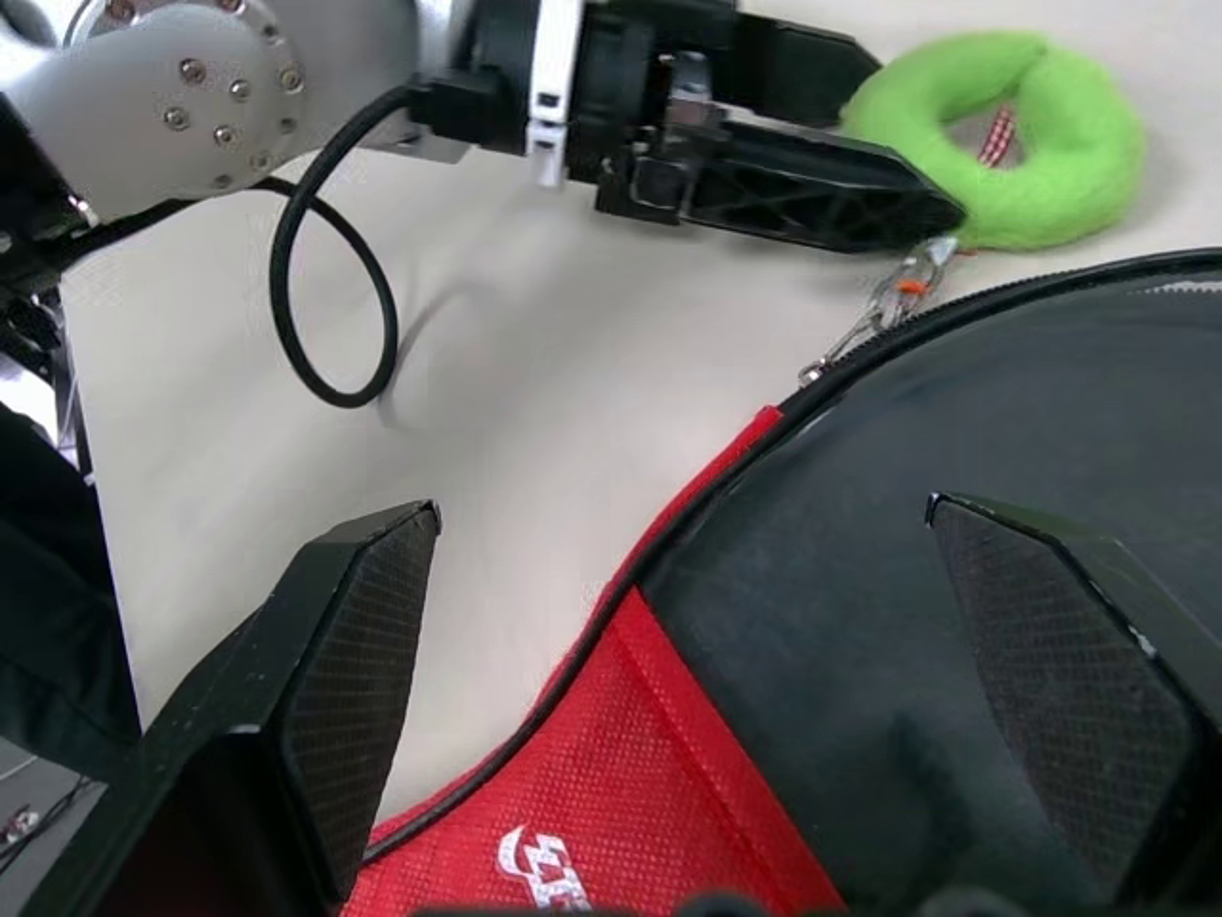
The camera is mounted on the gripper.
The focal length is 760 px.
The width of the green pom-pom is 0.074 m.
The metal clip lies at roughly 0.209 m from the camera.
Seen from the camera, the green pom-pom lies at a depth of 0.195 m.
